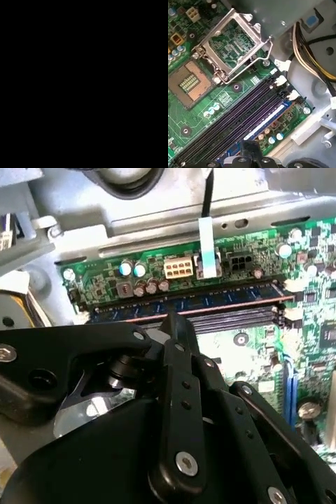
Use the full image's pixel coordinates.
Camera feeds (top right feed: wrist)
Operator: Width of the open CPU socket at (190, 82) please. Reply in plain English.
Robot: Somewhere near 0.04 m.
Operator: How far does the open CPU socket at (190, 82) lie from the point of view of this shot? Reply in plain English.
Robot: 0.21 m from the camera.
